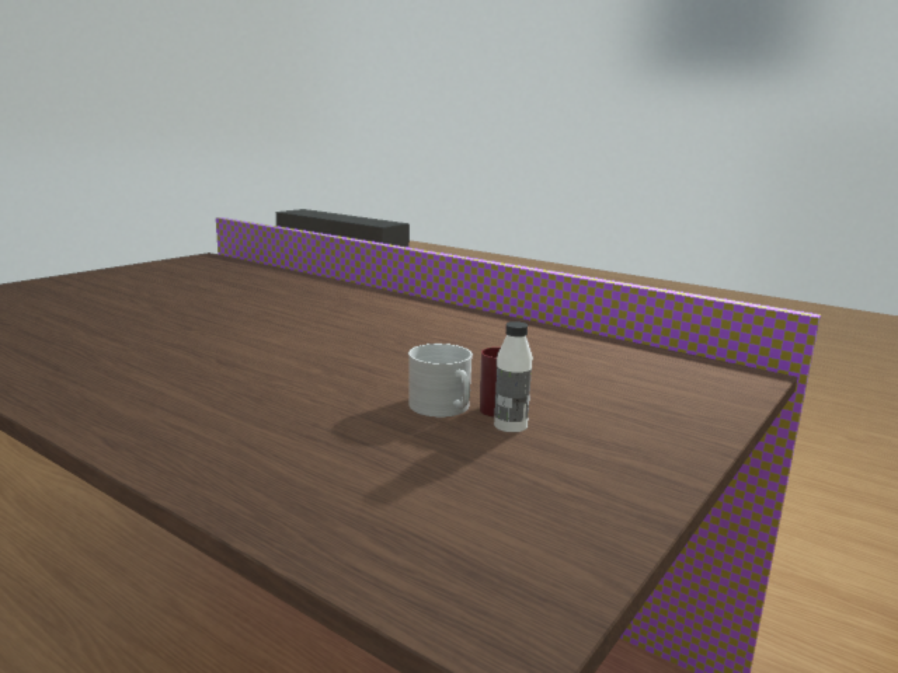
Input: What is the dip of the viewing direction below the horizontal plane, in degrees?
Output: 17
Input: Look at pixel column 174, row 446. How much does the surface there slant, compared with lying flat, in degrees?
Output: 0
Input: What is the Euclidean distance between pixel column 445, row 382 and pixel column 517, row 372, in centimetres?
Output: 11.2
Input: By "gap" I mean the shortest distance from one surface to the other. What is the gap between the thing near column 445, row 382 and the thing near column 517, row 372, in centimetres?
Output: 3.6
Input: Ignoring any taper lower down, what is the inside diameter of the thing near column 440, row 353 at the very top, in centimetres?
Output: 9.0
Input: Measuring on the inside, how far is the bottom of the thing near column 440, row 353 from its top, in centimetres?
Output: 7.7
